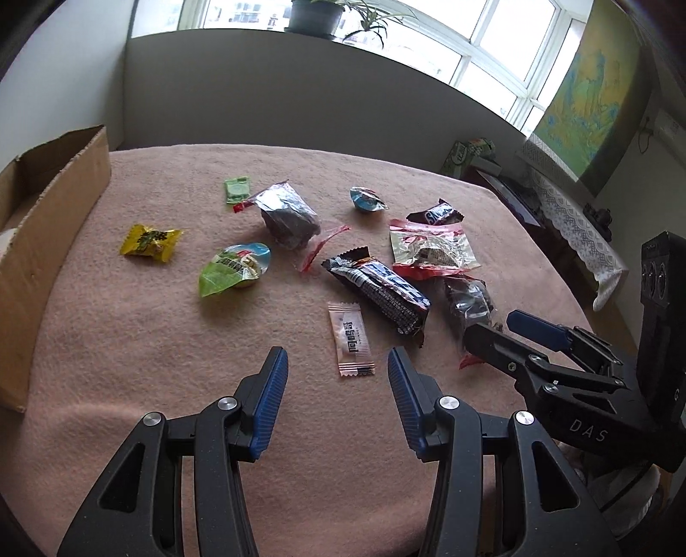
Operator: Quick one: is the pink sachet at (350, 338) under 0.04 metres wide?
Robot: Yes.
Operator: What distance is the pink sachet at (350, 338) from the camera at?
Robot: Looks like 15.5 centimetres.
